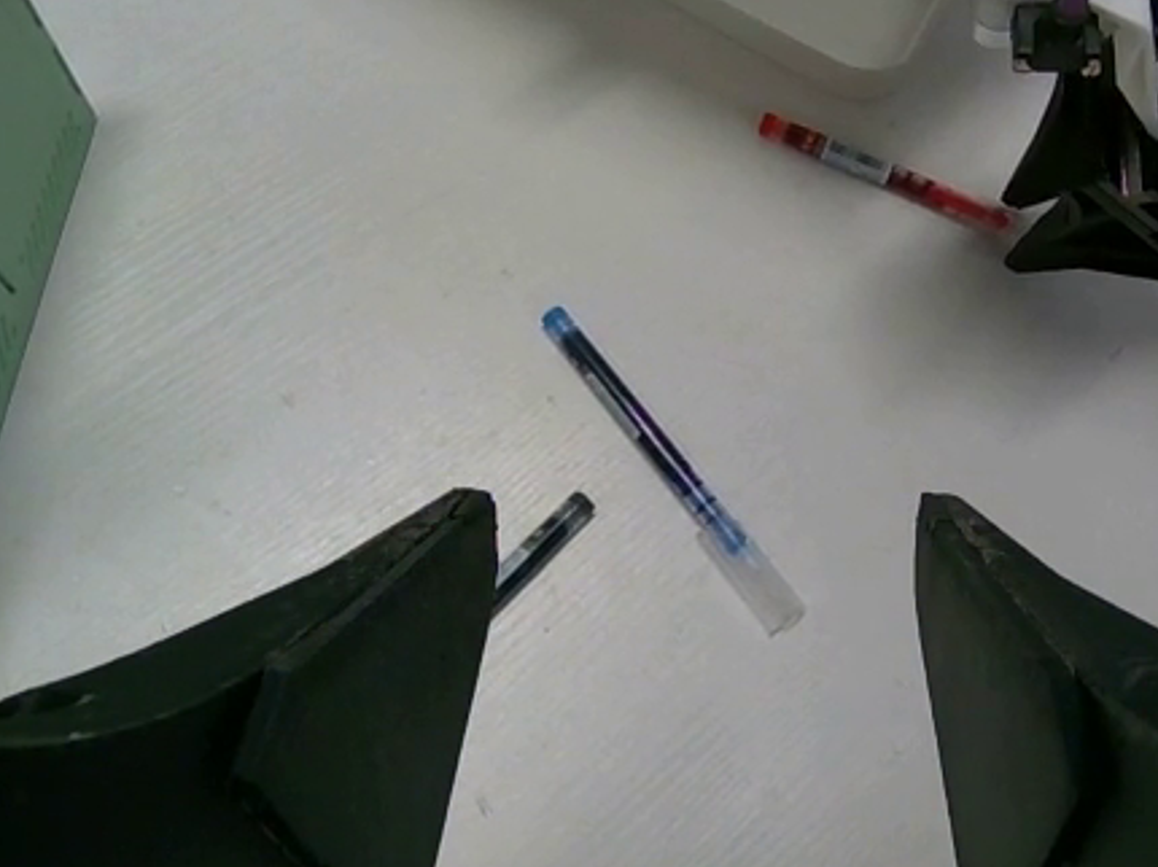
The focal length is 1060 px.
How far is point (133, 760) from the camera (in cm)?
6.3
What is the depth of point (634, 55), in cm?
44.8
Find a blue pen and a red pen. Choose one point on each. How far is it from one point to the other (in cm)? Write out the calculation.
Blue pen: pixel (755, 580), depth ≈ 37.4 cm
Red pen: pixel (930, 195), depth ≈ 44.8 cm
Difference across the image ≈ 16.8 cm
Depth difference = 44.8 − 37.4 = 7.4 cm
Straight-line distance = √(difference across the image² + depth difference²) = √(16.8² + 7.4²) = 18.4 cm
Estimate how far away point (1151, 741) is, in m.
0.063
